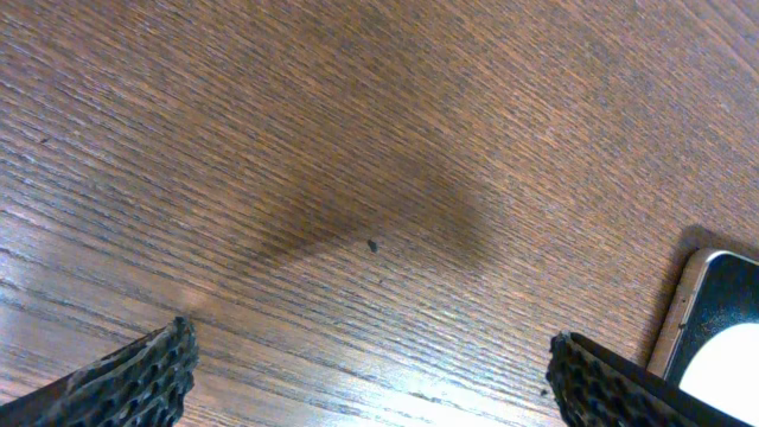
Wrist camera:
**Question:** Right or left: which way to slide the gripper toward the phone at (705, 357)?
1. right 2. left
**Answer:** 1

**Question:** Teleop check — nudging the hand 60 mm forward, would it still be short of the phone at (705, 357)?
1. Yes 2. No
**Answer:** 2

